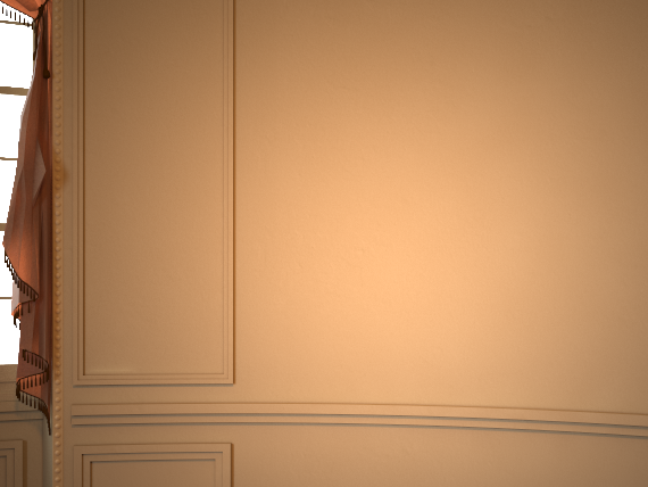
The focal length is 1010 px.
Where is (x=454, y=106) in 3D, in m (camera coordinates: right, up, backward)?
(0.57, 0.60, -4.41)

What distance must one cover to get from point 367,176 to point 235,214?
2.02 feet

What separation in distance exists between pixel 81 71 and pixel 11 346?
1.28m

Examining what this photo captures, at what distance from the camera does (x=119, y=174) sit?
4558 millimetres

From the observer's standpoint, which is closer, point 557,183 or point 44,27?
point 557,183

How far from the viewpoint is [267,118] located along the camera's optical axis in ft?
15.0

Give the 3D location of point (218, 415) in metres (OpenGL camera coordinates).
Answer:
(-0.47, -0.77, -4.50)

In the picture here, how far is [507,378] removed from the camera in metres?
4.26

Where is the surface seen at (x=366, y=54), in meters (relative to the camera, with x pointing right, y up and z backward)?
(0.19, 0.84, -4.53)

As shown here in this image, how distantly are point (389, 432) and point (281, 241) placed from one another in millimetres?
979

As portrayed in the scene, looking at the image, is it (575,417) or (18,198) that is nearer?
(575,417)

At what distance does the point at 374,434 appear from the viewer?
174 inches

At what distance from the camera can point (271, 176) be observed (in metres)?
4.57

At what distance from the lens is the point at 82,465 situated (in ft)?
14.6

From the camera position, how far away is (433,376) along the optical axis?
437 centimetres

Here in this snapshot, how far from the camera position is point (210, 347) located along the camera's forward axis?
4538 millimetres

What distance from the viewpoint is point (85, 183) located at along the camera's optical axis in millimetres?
4538

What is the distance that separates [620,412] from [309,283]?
1.45 metres

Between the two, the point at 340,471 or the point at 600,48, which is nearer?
the point at 600,48

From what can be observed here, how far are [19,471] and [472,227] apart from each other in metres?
2.33

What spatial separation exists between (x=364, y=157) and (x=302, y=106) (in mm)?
362
